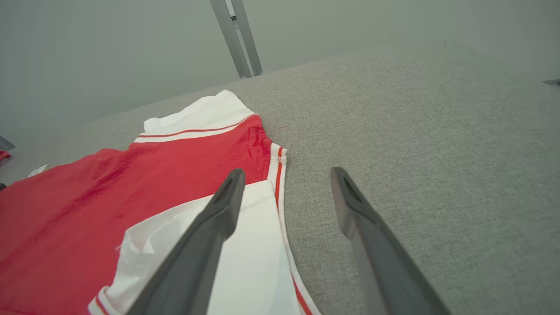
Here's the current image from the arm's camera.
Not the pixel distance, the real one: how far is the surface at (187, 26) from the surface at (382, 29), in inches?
Approximately 21.3 in.
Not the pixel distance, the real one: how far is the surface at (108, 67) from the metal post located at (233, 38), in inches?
Approximately 15.7 in.
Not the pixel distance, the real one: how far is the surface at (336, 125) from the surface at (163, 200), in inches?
Approximately 7.5 in.
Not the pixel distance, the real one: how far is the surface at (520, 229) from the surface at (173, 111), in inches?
Approximately 16.1 in.
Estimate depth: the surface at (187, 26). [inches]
Approximately 23.1 in.
